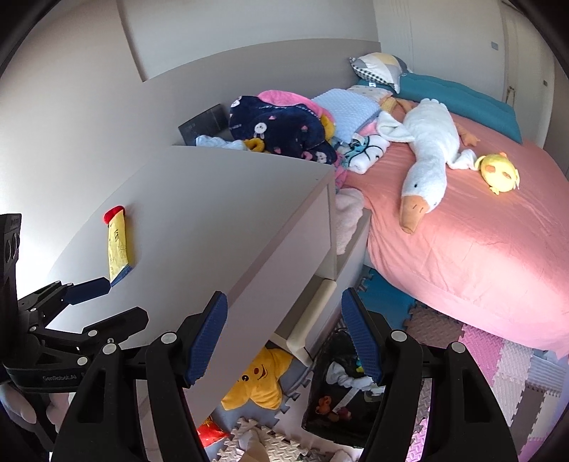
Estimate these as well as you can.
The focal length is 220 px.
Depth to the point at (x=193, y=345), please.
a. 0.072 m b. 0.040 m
a.
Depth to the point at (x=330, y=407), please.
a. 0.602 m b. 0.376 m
a.
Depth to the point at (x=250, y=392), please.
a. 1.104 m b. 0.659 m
b.
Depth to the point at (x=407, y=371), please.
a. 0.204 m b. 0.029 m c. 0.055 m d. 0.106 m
c.
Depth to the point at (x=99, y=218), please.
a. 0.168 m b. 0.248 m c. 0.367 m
c.
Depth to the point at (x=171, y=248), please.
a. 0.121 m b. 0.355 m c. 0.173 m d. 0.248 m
d.
